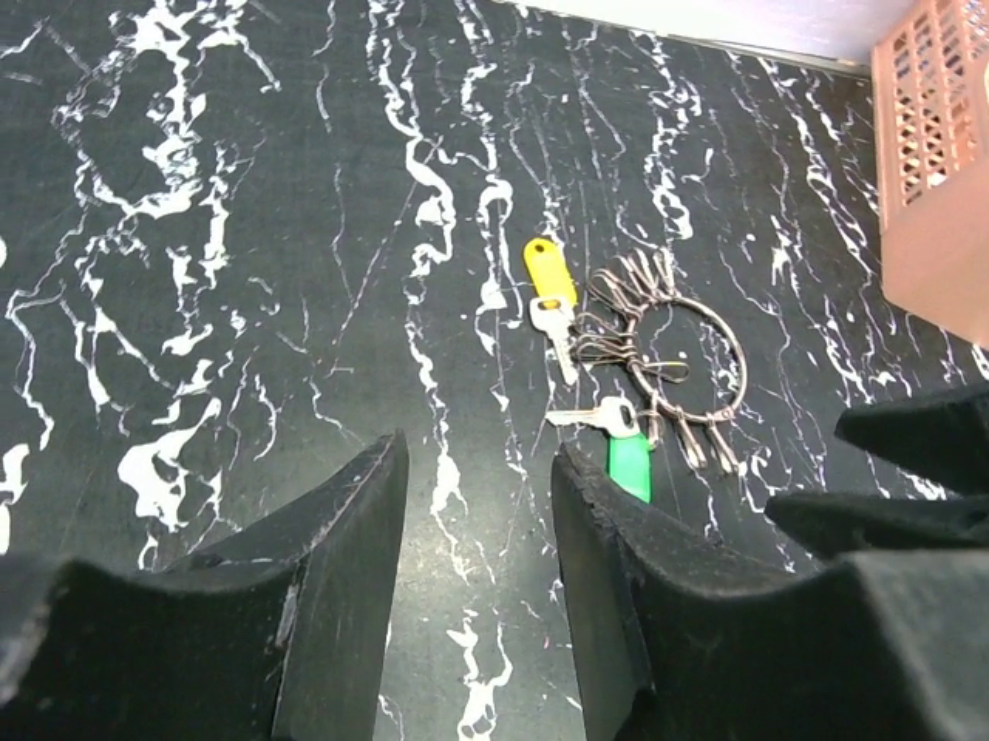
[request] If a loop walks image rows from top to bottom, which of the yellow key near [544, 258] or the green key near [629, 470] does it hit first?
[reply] the yellow key
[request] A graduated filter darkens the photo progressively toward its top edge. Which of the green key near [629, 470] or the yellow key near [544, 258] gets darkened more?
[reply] the yellow key
